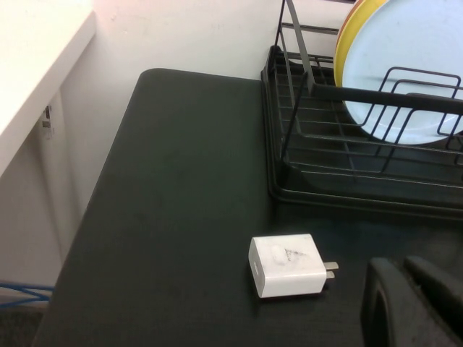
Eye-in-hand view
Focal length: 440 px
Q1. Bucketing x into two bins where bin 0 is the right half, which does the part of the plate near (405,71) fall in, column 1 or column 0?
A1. column 0

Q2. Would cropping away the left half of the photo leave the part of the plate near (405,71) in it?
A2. yes

